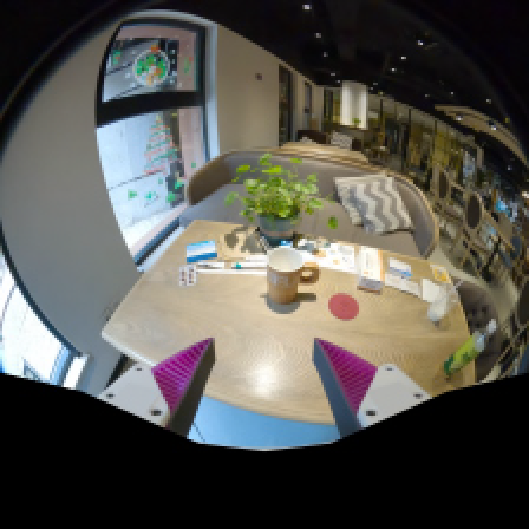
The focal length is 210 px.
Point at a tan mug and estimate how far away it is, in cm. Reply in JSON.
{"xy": [286, 279], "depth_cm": 46.4}
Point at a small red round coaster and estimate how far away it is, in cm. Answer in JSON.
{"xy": [343, 305], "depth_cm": 53.1}
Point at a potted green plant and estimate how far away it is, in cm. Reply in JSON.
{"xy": [279, 201], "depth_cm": 60.1}
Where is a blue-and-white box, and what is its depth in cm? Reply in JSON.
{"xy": [201, 251], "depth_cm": 65.8}
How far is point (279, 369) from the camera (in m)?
0.402
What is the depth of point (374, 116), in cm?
401.5
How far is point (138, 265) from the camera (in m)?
1.227
